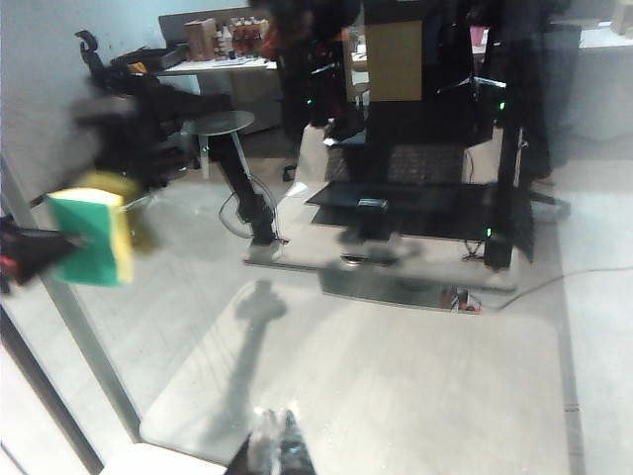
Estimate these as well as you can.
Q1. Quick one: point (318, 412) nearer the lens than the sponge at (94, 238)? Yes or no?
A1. No.

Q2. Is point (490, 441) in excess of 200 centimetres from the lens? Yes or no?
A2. No.

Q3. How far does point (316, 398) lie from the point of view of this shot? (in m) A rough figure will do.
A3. ~0.85 metres.

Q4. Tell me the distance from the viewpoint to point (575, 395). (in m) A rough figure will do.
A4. ~0.80 metres.

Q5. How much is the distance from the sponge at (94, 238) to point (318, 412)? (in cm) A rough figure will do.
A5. ~51 centimetres.

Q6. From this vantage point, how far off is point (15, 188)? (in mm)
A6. ~632 millimetres.

